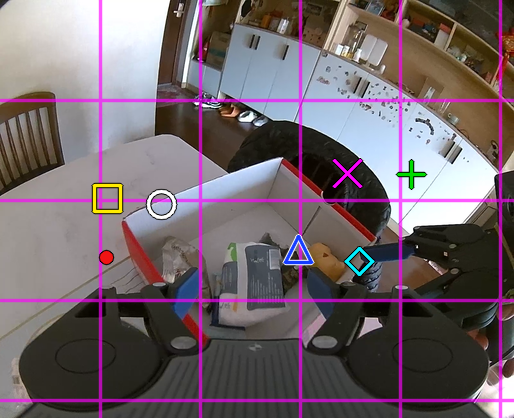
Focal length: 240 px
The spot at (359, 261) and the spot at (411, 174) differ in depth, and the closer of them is the spot at (359, 261).
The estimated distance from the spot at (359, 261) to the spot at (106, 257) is 36.5 cm.
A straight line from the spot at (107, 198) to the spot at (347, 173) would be 59.1 cm long.
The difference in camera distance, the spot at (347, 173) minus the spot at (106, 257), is 32.2 cm.
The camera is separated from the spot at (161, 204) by 27.3 cm.
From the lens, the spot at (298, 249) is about 41.7 cm away.
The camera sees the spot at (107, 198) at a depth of 38.0 cm.
